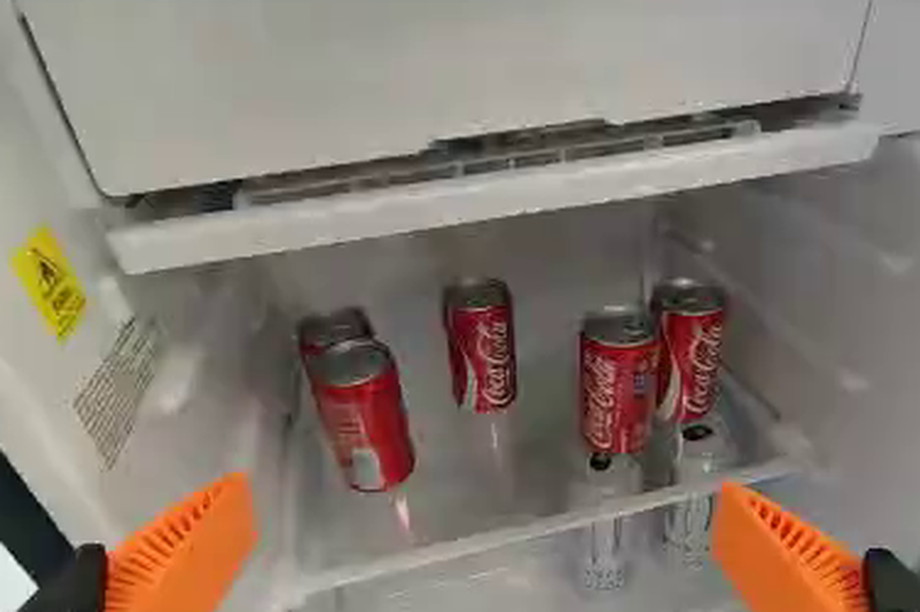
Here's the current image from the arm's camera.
is the red can near 475,304 over 2 centimeters wide

yes

So how long's the red can near 475,304 in centimeters?

~11.4 centimeters

